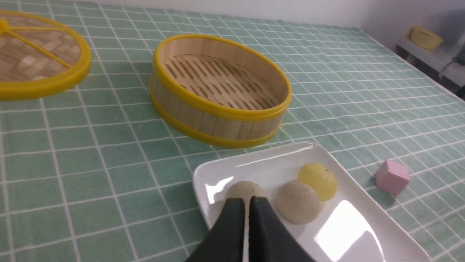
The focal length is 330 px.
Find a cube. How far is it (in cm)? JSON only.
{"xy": [391, 175], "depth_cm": 48.6}
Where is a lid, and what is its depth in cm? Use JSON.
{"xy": [44, 49], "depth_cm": 46.8}
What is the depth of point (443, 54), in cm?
126.3
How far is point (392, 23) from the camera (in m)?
1.245
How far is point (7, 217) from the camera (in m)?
0.303
